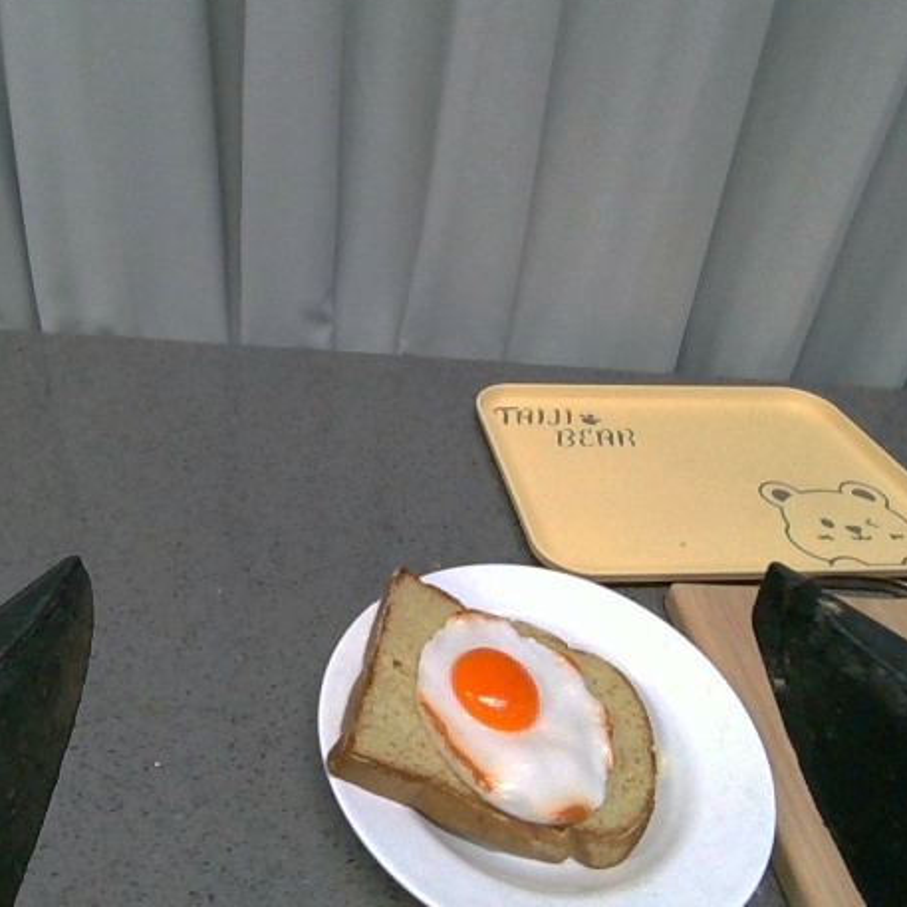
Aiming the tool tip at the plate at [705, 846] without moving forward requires 5.5 inches right and 9.6 inches down.
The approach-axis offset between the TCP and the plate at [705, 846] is 4.7 inches.
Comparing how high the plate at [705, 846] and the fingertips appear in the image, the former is lower.
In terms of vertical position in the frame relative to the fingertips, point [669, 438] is further up.
